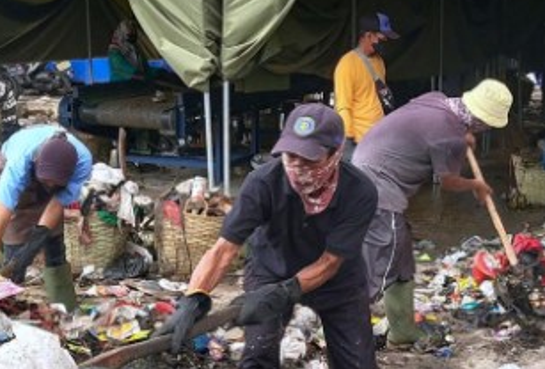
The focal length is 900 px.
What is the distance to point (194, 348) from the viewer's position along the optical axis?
5098 mm

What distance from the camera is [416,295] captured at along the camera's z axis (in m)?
6.35

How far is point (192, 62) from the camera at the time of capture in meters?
7.38

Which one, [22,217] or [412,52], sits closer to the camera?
[22,217]

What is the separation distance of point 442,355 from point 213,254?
90.2 inches

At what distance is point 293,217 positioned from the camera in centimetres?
372

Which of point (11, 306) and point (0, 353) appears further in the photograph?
point (11, 306)

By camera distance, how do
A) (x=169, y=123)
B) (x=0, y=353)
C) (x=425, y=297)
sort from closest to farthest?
(x=0, y=353) < (x=425, y=297) < (x=169, y=123)

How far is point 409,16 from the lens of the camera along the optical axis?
10.1 m

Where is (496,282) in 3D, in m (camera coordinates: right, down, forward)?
(1.45, 0.64, 5.73)

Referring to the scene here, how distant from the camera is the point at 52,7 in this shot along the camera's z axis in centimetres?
1100

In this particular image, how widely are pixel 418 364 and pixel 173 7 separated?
375 cm

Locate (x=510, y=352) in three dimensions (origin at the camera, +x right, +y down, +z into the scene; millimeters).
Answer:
(1428, 1011, 5286)

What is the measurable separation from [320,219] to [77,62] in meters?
7.02

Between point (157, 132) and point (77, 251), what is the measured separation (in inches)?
113

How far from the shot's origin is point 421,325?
18.8 feet

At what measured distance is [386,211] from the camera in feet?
16.4

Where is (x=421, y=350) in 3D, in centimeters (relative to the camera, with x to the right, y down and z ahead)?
(90, 101, 539)

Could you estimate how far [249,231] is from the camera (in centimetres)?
363

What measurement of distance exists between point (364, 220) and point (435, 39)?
23.5ft

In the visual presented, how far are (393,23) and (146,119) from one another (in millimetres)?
2899

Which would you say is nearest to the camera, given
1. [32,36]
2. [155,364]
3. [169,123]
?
[155,364]

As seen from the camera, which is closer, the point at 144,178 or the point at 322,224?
the point at 322,224
